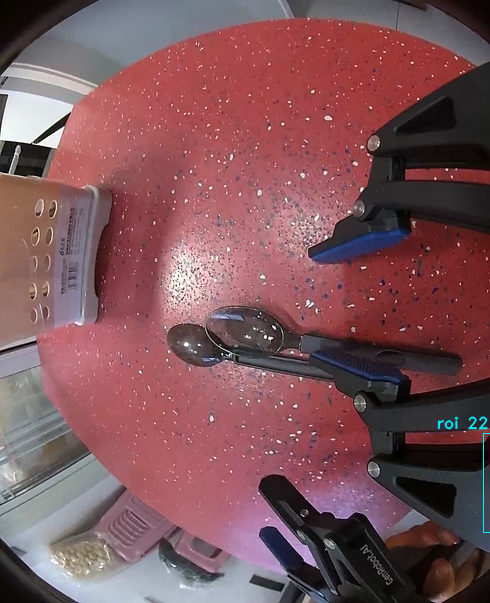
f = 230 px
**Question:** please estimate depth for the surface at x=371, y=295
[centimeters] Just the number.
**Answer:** 12.0

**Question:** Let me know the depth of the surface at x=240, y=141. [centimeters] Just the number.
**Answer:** 13.2

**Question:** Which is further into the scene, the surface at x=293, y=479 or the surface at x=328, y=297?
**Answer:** surface at x=293, y=479

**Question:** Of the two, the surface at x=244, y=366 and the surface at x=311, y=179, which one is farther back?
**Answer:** surface at x=244, y=366

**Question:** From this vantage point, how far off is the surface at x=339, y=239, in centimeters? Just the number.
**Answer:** 9.1

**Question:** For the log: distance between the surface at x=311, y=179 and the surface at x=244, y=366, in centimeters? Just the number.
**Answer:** 12.9

